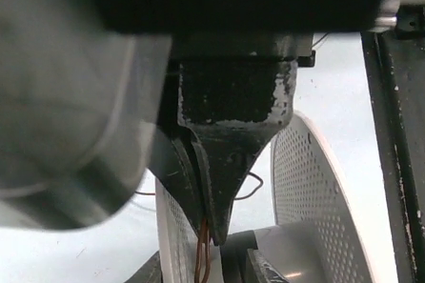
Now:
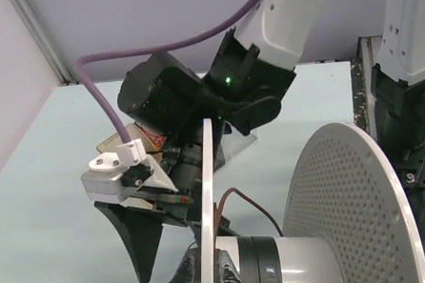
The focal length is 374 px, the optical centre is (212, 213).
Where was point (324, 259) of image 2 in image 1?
moved
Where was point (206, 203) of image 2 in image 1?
moved
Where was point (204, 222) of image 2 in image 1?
moved
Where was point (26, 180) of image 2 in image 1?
out of view
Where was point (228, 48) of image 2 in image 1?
moved
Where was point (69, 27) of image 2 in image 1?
out of view
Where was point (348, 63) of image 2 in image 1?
out of view
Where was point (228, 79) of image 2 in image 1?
moved
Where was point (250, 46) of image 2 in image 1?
out of view
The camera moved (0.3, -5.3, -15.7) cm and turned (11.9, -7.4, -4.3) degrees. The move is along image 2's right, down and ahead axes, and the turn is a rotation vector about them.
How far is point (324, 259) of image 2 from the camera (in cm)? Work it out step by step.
Match in image 1: it moved, so can't triangulate
Estimated depth ≈ 17.7 cm
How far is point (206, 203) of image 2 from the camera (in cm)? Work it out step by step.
Match in image 1: it moved, so can't triangulate
Estimated depth ≈ 12.6 cm
